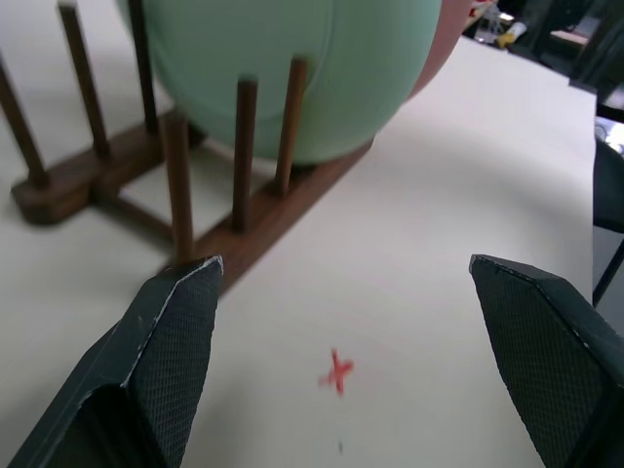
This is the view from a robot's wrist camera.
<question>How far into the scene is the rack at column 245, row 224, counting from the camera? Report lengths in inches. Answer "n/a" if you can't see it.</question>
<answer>8</answer>
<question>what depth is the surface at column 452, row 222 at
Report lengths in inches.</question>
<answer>10</answer>
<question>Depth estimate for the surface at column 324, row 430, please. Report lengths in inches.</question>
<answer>6</answer>
